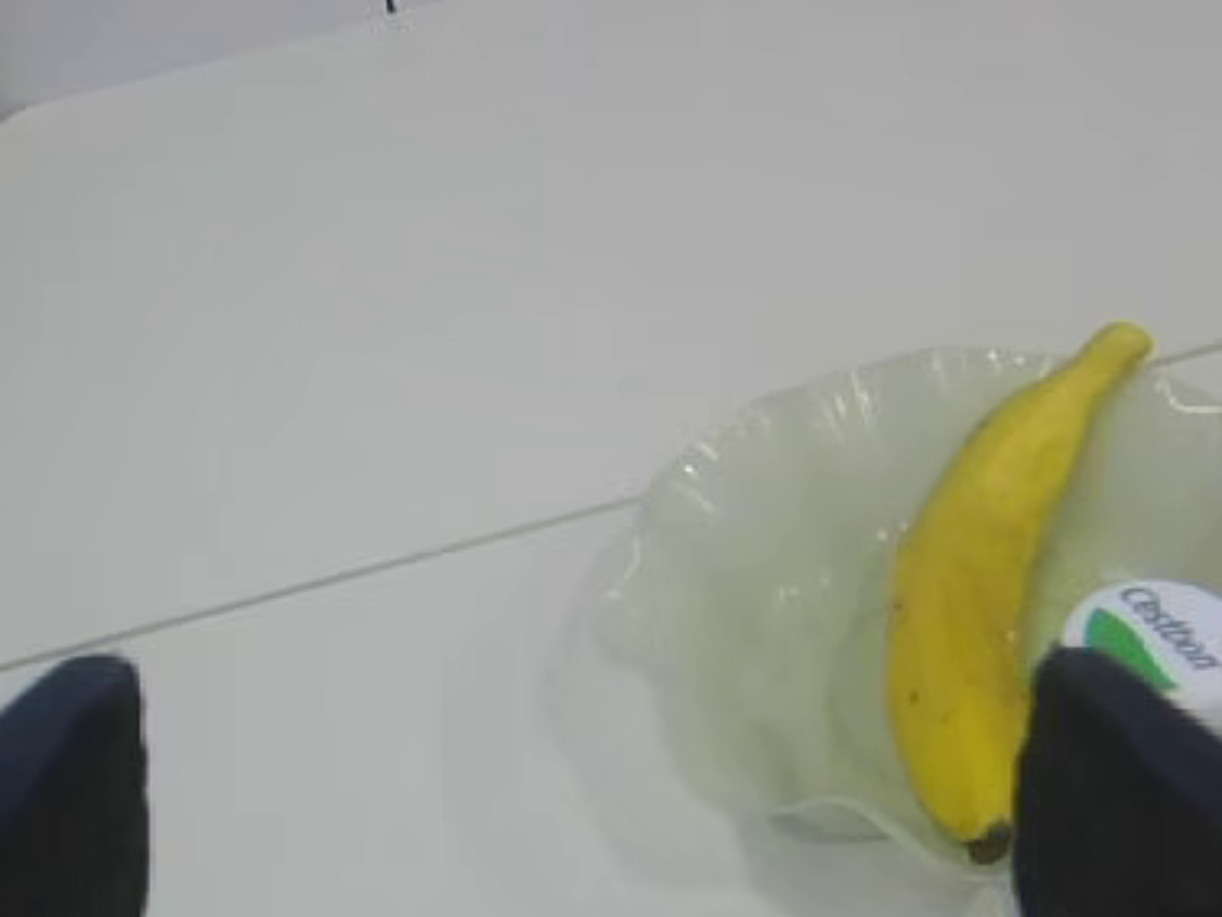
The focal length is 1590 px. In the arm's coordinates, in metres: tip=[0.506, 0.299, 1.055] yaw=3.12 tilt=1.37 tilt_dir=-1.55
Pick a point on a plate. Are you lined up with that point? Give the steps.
Plate: at (745, 596)
Going straight down, the gripper lands: below the picture
Gap right in the picture: about 0.014 m
Gap up in the picture: about 0.316 m
Picture right, in the arm's axes = (cos(yaw), sin(yaw)) = (cos(3.12), sin(3.12)) = (-1.000, 0.022)
Picture up, in the arm's axes = (-sin(yaw), cos(yaw)) = (-0.022, -1.000)
Move = gap right * picture right + gap up * picture up = 0.014 * (-1.000, 0.022) + 0.316 * (-0.022, -1.000) = (-0.021, -0.316) m
Goal = tip + move = (0.506, 0.299) + (-0.021, -0.316) = (0.485, -0.017) m
Distance to move = sqrt((-0.021)^2 + (-0.316)^2) = 0.317 m
Lined up (within 0.02 m)? 0.317 >= 0.02, so no
